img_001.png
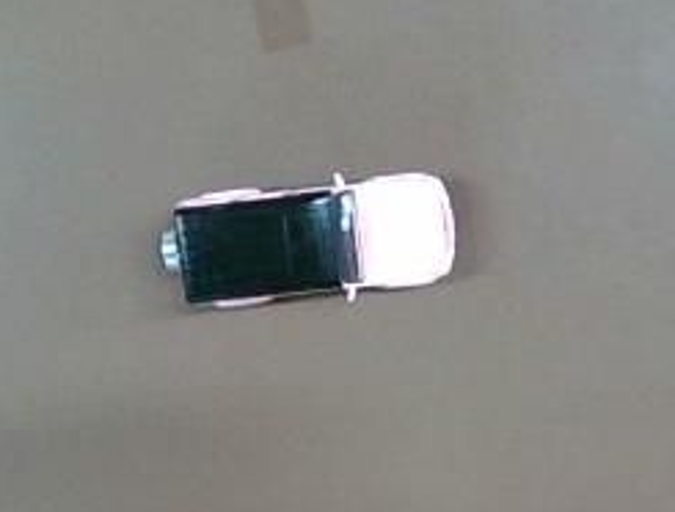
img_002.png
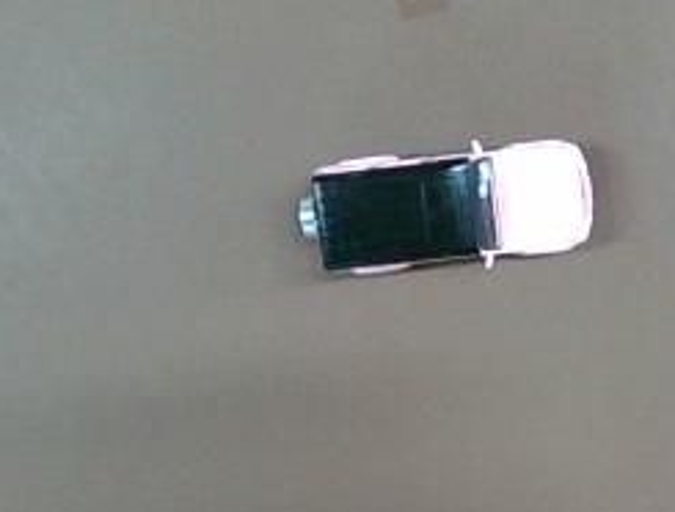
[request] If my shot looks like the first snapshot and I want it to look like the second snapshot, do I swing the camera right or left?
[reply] Left.
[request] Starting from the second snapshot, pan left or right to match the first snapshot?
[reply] Right.
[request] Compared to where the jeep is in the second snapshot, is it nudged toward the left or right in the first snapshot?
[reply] Left.
